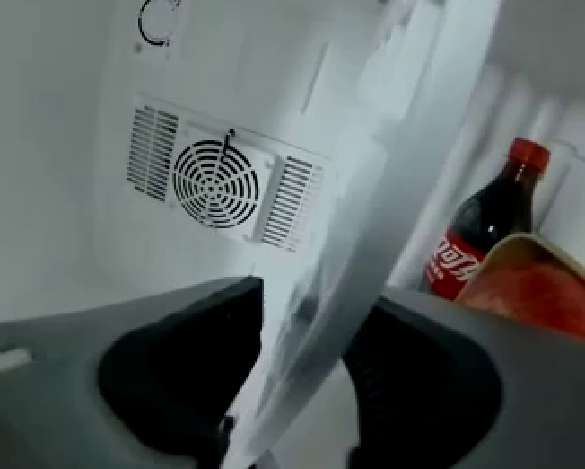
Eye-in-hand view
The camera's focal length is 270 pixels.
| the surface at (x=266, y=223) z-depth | 24.9 cm |
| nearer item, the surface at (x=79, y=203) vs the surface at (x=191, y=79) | The surface at (x=191, y=79) |
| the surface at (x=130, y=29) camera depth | 16.9 cm |
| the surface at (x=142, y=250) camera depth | 28.6 cm |
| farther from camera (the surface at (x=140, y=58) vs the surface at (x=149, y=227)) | The surface at (x=149, y=227) |
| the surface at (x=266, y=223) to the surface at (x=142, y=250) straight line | 14.8 cm |
